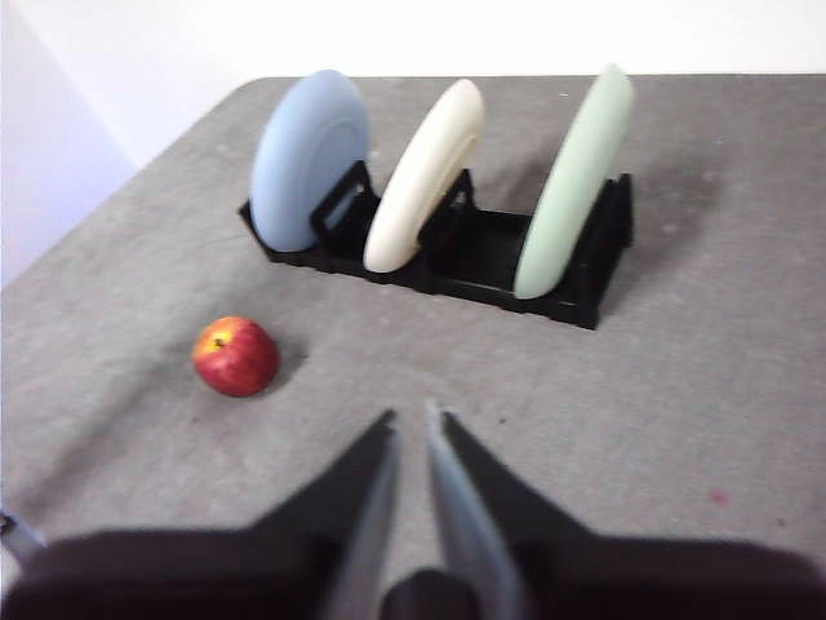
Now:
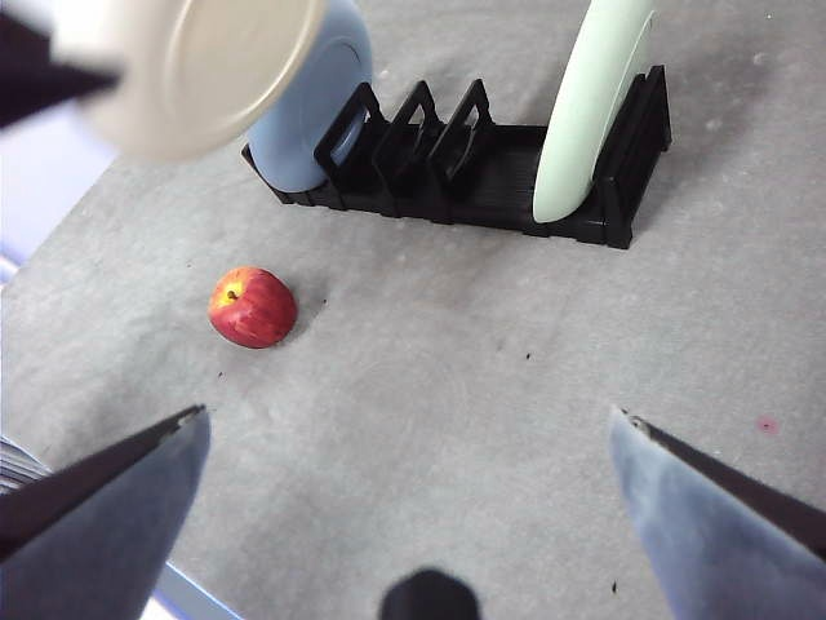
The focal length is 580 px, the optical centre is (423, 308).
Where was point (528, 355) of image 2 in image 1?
[502, 420]
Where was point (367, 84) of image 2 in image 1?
[361, 162]
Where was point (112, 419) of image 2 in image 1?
[76, 459]
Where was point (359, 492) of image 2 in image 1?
hidden
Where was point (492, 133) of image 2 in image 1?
[473, 217]
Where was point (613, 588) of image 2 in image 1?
out of view
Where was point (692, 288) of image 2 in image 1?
[652, 369]
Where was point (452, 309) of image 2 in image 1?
[431, 372]
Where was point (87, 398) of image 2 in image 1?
[48, 437]
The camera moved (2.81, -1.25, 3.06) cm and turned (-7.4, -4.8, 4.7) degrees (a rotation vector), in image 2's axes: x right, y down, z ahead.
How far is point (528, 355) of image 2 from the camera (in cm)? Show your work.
Match in image 1: (502, 420)
Lens distortion: small
With the camera's turn undone = (502, 420) rotated by (7.4, 4.8, -4.7) degrees = (556, 336)
Shift in x = 556 - 528 = 28 px
Pixels from centre = 556 - 423 = 133 px
Depth = (focal length * move right - pixels from centre * move ahead) / shift = (580 * 2.81 - 133 * 3.06) / 28 = (1629.8 - 406.98) / 28 = 1222.82 / 28 = 43.7 cm
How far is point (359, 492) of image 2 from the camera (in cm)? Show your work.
Match in image 1: hidden, so can't triangulate
Depth by eye: about 42.9 cm
